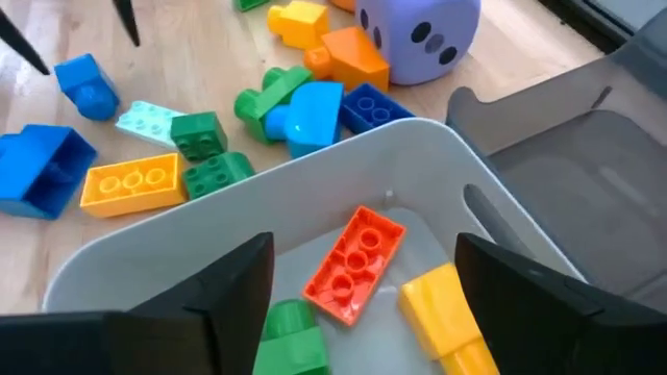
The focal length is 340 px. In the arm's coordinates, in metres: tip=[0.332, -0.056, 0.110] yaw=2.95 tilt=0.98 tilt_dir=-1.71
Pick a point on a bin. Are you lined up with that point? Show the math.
Bin: at (438, 166)
Where the gripper would land if it went straight down: (367, 326)
Offset right in the picture ≈ 0.042 m
Offset up in the picture ≈ 0.068 m
Picture right, in the arm's axes = (cos(yaw), sin(yaw)) = (cos(2.95), sin(2.95)) = (-0.982, 0.190)
Picture up, in the arm's axes = (-sin(yaw), cos(yaw)) = (-0.190, -0.982)
Move = offset right × picture right + offset up × picture up = 0.042 × (-0.982, 0.190) + 0.068 × (-0.190, -0.982) = (-0.054, -0.059) m
Goal = tip + move = (0.332, -0.056) + (-0.054, -0.059) = (0.278, -0.115) m
Length of the move = √((-0.054)² + (-0.059)²) = 0.080 m
Lined up (within 0.02 m)? 0.080 ≥ 0.02, so no
